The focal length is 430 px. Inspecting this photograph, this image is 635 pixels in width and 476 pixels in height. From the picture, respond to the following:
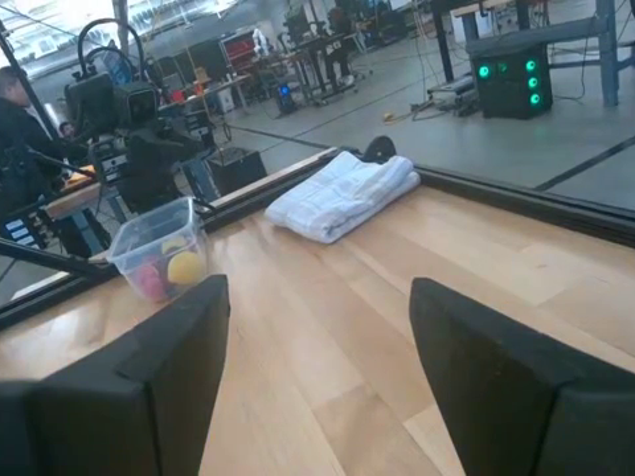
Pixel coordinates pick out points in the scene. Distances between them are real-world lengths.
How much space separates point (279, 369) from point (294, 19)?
4.95m

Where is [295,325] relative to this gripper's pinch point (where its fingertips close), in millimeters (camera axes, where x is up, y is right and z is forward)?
(-68, -23, 312)

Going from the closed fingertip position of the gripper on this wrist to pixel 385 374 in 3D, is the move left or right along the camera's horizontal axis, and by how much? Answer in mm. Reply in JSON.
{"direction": "right", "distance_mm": 50}

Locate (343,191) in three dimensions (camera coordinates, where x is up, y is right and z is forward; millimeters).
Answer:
(65, 34, 601)

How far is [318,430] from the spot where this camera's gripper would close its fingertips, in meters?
0.23

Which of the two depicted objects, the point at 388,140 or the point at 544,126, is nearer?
the point at 388,140

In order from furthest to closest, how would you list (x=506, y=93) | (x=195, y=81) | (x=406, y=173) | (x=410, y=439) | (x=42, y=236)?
(x=195, y=81)
(x=506, y=93)
(x=42, y=236)
(x=406, y=173)
(x=410, y=439)

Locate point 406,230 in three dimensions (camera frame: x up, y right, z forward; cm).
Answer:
(0.9, 10.5, 52.2)

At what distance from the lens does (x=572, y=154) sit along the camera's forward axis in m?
2.51

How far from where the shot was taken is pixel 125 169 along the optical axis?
0.54 meters

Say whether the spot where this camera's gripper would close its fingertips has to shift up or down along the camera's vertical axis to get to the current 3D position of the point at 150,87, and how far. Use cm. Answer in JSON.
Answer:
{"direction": "up", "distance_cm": 22.4}

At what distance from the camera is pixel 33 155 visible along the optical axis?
1.94 meters

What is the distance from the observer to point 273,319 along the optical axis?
444mm

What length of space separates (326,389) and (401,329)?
82mm

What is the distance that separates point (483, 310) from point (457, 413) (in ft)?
0.07

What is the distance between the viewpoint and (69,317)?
624 millimetres

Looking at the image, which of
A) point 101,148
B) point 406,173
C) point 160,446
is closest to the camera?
point 160,446

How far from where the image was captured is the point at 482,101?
142.53 inches

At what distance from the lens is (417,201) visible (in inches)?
23.02

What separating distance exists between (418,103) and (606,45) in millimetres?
1745

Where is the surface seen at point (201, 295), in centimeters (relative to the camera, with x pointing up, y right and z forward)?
(-1.3, -2.6, 9.4)

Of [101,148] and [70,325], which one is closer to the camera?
[101,148]

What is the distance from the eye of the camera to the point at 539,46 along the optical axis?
3.12 metres

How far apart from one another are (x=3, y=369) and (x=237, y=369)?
0.39 metres

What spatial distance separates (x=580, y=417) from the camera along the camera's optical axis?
2.21 inches

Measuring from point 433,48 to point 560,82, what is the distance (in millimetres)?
1522

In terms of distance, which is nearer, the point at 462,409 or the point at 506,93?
the point at 462,409
